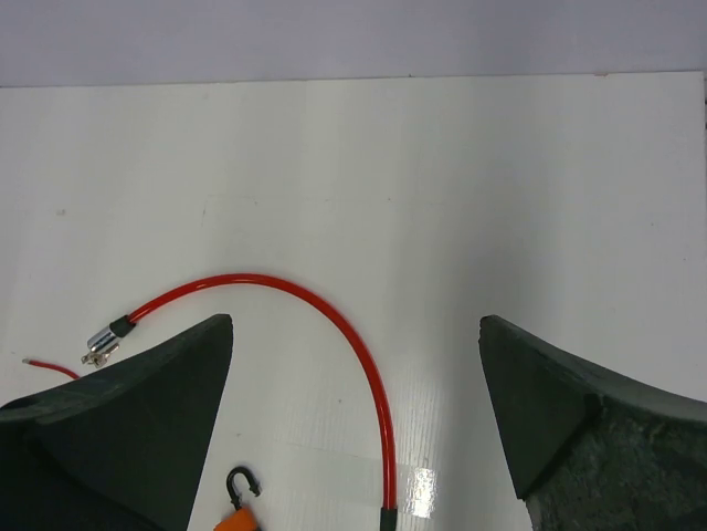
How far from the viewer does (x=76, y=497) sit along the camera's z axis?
0.069 metres

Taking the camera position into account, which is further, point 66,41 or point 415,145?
point 66,41

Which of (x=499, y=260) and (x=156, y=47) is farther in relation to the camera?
(x=156, y=47)

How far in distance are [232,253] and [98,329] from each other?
21.4cm

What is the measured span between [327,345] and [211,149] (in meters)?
0.315

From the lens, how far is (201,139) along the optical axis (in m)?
0.599

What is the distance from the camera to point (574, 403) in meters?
0.084

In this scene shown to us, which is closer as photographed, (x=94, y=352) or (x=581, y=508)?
(x=581, y=508)

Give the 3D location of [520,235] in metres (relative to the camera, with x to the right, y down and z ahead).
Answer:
(0.182, -0.040, 0.481)

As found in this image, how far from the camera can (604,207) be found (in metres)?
0.466

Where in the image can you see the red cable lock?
[333, 320]

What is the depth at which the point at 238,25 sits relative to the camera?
0.494 metres

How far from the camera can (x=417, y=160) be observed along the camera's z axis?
0.524 metres

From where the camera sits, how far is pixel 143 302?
569 mm

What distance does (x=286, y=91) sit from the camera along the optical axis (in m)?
0.584

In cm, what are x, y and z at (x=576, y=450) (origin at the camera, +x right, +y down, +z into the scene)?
(4.3, 3.5, 8.4)

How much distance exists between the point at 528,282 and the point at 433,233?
0.385 feet

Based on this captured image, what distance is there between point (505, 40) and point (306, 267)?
339mm
